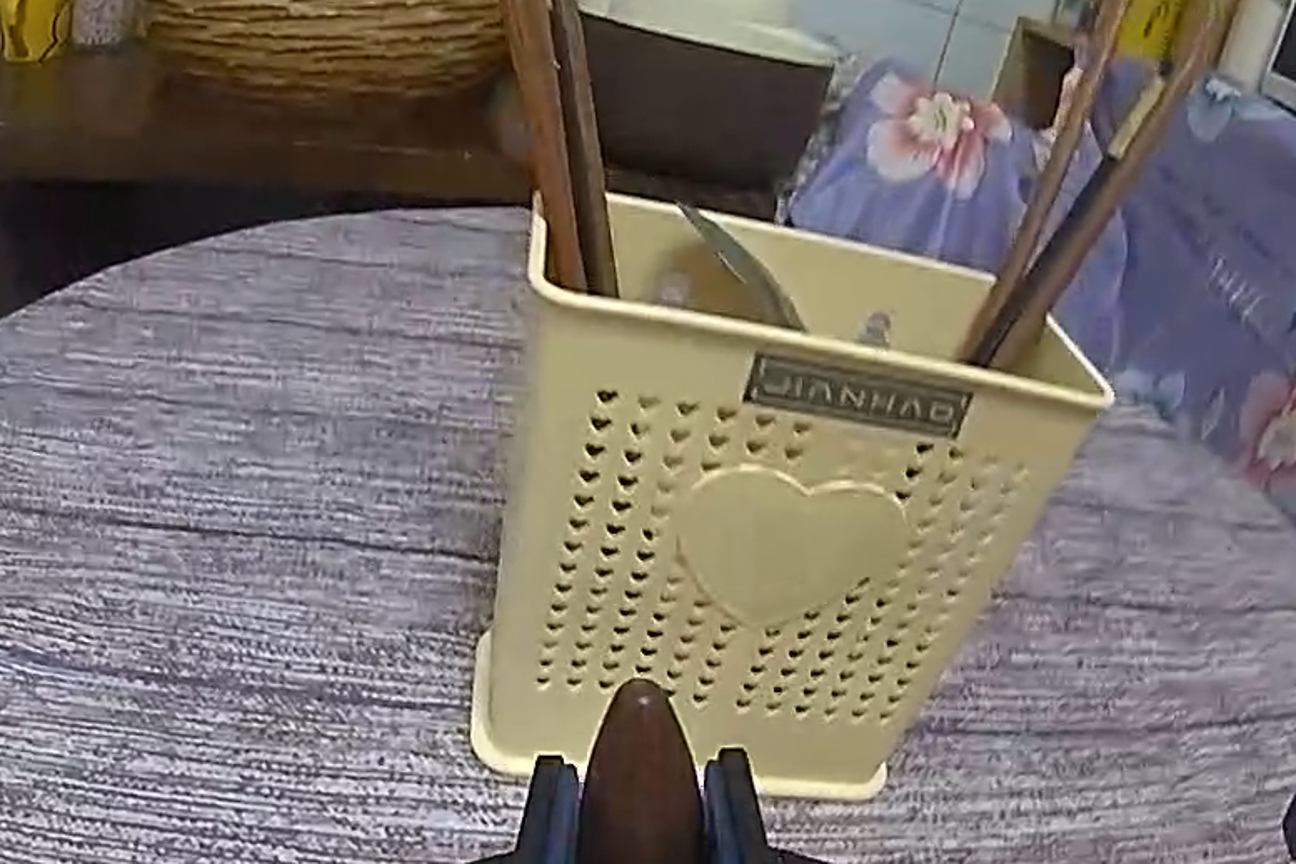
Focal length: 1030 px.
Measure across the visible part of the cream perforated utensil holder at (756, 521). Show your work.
Physical span ≈ 16.3 cm
Edge pixels: (760, 785), (830, 239)
Span in the image = sqrt((830 - 760)^2 + (785 - 239)^2) = 550 px
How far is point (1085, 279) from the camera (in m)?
0.97
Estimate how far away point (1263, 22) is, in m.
0.95
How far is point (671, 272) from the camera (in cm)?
27.2
